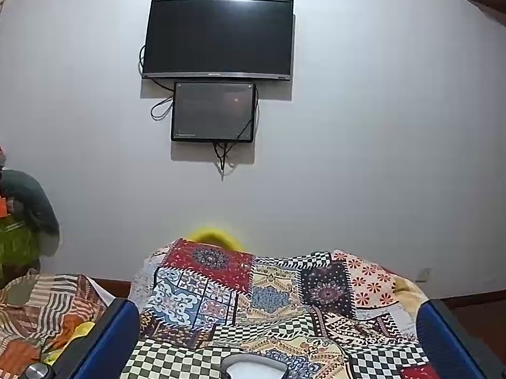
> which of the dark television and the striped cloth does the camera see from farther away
the dark television
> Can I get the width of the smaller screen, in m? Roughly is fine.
0.4 m
